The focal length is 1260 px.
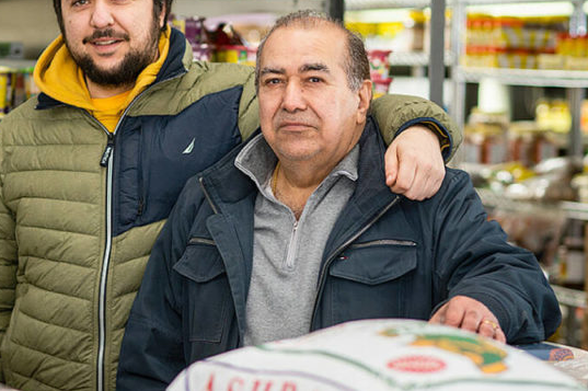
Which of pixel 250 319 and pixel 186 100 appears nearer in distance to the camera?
pixel 250 319

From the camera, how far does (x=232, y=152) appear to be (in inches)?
93.3

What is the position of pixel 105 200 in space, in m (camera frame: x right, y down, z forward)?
(-0.39, 0.01, 2.62)

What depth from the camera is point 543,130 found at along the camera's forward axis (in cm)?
816

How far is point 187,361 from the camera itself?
2339 mm

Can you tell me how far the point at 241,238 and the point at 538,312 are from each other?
20.5 inches

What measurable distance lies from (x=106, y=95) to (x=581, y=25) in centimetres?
546

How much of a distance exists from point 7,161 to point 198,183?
60 cm

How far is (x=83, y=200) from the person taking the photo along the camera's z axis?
2639 millimetres

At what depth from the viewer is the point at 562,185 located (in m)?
7.17

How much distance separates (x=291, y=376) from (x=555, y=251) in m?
5.89

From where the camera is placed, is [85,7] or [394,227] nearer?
[394,227]

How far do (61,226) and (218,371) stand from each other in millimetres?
1136

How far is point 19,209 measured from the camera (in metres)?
2.72

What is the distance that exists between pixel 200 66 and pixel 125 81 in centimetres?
23

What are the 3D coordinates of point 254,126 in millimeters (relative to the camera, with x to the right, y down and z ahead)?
(-85, -149, 2715)

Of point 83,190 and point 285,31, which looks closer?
point 285,31

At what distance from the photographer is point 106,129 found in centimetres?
269

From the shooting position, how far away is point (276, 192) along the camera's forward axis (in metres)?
2.31

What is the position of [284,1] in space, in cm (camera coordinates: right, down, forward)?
(-3, -67, 432)

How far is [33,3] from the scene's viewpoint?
4093 millimetres
